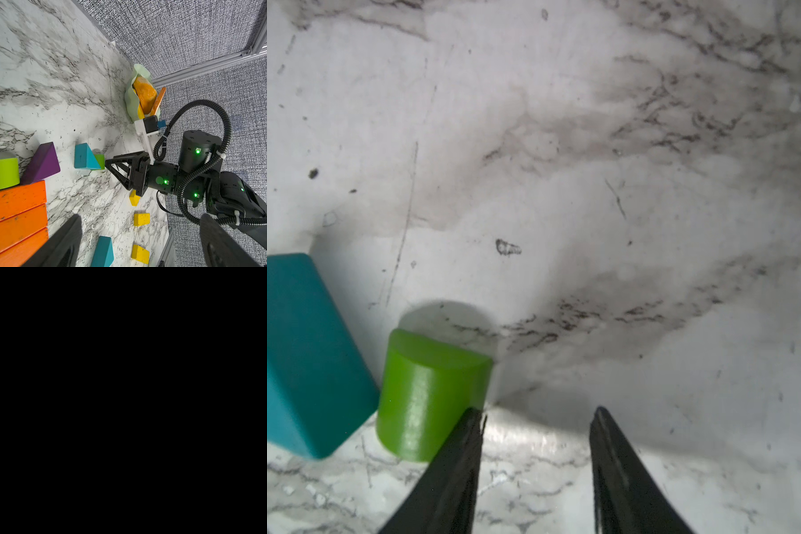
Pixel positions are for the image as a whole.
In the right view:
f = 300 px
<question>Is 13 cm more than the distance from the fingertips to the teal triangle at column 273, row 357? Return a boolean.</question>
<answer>true</answer>
